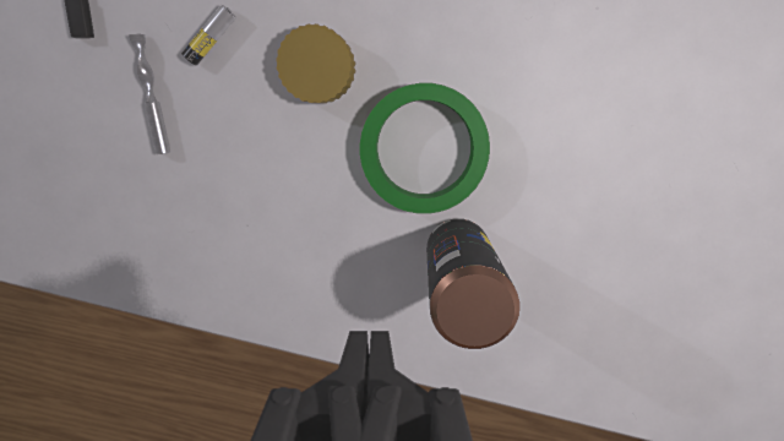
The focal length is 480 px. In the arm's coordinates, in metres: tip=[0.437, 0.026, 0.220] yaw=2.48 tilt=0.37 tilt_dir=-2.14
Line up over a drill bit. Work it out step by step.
Drill bit: at (151, 99)
Spot straight below the gripper: (400, 204)
Offset right in the image ~ -0.202 m
Offset up in the image ~ 0.084 m
Image right, in the arm's axes = (cos(yaw), sin(yaw)) = (cos(2.48), sin(2.48)) = (-0.789, 0.614)
Image up, in the arm's axes = (-sin(yaw), cos(yaw)) = (-0.614, -0.789)
Move = offset right * image right + offset up * image up = -0.202 * (-0.789, 0.614) + 0.084 * (-0.614, -0.789) = (0.108, -0.190) m
New position = tip + move = (0.437, 0.026) + (0.108, -0.190) = (0.545, -0.164) m
Length of the move = sqrt(0.108**2 + (-0.190)**2) = 0.219 m
Lined up before moving (within 0.02 m)? 0.219 >= 0.02, so no
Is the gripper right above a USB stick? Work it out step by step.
USB stick: at (80, 18)
Spot straight below the gripper: (400, 204)
Offset right in the image ~ -0.251 m
Offset up in the image ~ 0.147 m
Image right, in the arm's axes = (cos(yaw), sin(yaw)) = (cos(2.48), sin(2.48)) = (-0.789, 0.614)
Image up, in the arm's axes = (-sin(yaw), cos(yaw)) = (-0.614, -0.789)
Move = offset right * image right + offset up * image up = -0.251 * (-0.789, 0.614) + 0.147 * (-0.614, -0.789) = (0.108, -0.270) m
New position = tip + move = (0.437, 0.026) + (0.108, -0.270) = (0.545, -0.244) m
Length of the move = sqrt(0.108**2 + (-0.270)**2) = 0.291 m
Lined up (within 0.02 m)? 0.291 >= 0.02, so no
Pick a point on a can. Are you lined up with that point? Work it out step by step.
Can: at (468, 287)
Spot straight below the gripper: (400, 204)
Offset right in the image ~ 0.043 m
Offset up in the image ~ -0.027 m
Image right, in the arm's axes = (cos(yaw), sin(yaw)) = (cos(2.48), sin(2.48)) = (-0.789, 0.614)
Image up, in the arm's axes = (-sin(yaw), cos(yaw)) = (-0.614, -0.789)
Move = offset right * image right + offset up * image up = 0.043 * (-0.789, 0.614) + (-0.027) * (-0.614, -0.789) = (-0.017, 0.048) m
New position = tip + move = (0.437, 0.026) + (-0.017, 0.048) = (0.420, 0.074) m
Length of the move = sqrt((-0.017)**2 + 0.048**2) = 0.051 m
Lined up (within 0.02 m)? 0.051 >= 0.02, so no
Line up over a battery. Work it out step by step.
Battery: at (208, 34)
Spot straight below the gripper: (400, 204)
Offset right in the image ~ -0.147 m
Offset up in the image ~ 0.132 m
Image right, in the arm's axes = (cos(yaw), sin(yaw)) = (cos(2.48), sin(2.48)) = (-0.789, 0.614)
Image up, in the arm's axes = (-sin(yaw), cos(yaw)) = (-0.614, -0.789)
Move = offset right * image right + offset up * image up = -0.147 * (-0.789, 0.614) + 0.132 * (-0.614, -0.789) = (0.035, -0.194) m
New position = tip + move = (0.437, 0.026) + (0.035, -0.194) = (0.472, -0.168) m
Length of the move = sqrt(0.035**2 + (-0.194)**2) = 0.197 m
Lined up before moving (within 0.02 m)? 0.197 >= 0.02, so no
